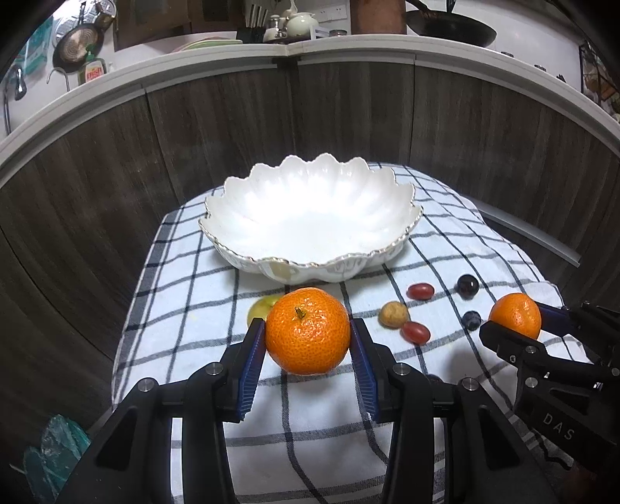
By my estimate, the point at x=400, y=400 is 62 mm from the camera.
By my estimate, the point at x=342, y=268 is 210 mm from the camera.
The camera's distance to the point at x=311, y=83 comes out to 546 mm.
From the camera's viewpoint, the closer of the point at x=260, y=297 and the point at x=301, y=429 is the point at x=301, y=429.
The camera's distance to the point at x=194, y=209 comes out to 421 mm.
